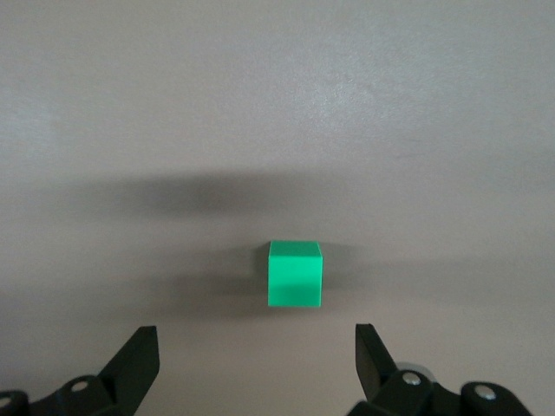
Prompt: What's the grasp width for the green cube at <296, 262>? Answer in centimetres.
Response: roughly 3.5 cm

Prompt: Tell me the distance from the viewpoint to the green cube at <296, 262>. Answer in centimetres.
Response: roughly 21.6 cm

